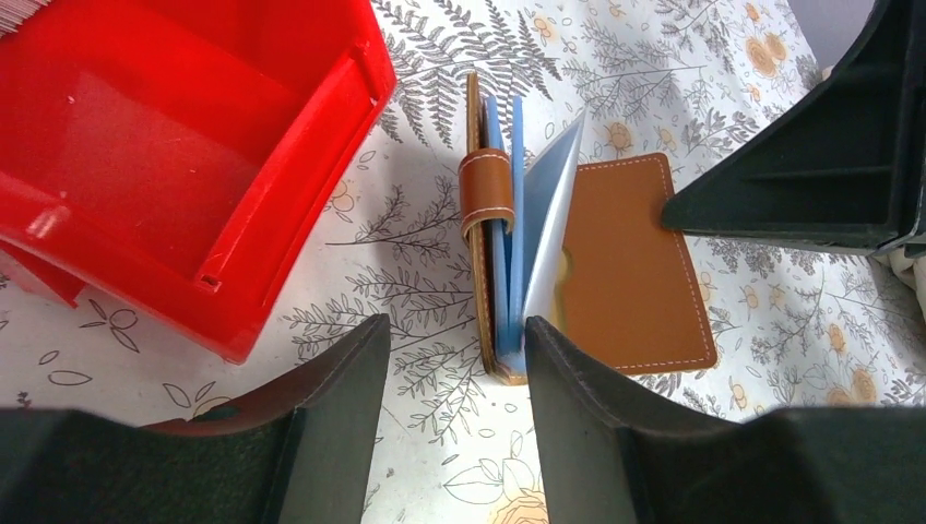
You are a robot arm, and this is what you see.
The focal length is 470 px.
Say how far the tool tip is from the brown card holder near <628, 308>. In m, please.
0.089 m
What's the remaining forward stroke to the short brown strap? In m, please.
0.027 m
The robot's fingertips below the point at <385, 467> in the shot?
No
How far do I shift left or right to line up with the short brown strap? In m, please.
Right: 0.009 m
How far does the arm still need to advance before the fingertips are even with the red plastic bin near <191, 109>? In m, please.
0.075 m
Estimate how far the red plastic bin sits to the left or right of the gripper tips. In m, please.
Left: 0.100 m
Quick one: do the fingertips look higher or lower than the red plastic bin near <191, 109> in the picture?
Lower
